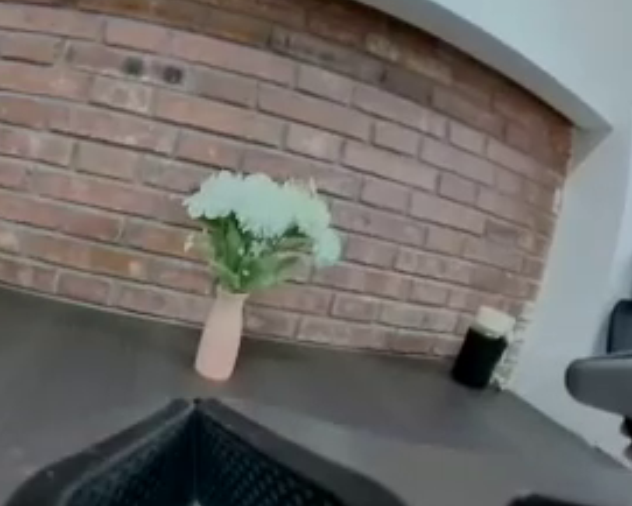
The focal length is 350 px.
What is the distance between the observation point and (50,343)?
1.259 ft

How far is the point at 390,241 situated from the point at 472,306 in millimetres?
311

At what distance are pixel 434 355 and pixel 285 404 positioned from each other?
1.695 ft

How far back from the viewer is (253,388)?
1.621 ft

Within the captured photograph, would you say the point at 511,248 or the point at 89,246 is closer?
the point at 89,246

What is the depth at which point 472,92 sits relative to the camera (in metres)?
0.782

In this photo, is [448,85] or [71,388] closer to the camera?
[71,388]

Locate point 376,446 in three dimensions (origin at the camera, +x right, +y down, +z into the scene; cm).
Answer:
(8.9, 24.6, 45.0)

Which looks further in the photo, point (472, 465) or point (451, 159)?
point (451, 159)

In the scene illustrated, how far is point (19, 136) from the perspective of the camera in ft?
1.420

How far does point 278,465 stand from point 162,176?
0.568m

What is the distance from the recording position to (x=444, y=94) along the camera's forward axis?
2.464 ft

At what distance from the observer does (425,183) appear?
77.0 cm

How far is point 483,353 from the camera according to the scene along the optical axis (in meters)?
0.735

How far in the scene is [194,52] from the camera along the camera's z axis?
0.531 metres

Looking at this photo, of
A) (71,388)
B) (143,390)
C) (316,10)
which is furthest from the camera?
(316,10)

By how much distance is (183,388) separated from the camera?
0.427 metres

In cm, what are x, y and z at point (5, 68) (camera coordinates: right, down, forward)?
(-51.0, -32.4, 39.6)

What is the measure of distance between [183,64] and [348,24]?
0.338 meters

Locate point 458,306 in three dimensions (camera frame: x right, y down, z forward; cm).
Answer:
(34.2, 12.8, 87.9)

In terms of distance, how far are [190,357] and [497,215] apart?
2.529ft

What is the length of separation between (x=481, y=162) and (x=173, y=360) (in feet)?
2.538

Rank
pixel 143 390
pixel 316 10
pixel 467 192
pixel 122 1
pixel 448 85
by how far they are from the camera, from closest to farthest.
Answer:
1. pixel 143 390
2. pixel 122 1
3. pixel 316 10
4. pixel 448 85
5. pixel 467 192
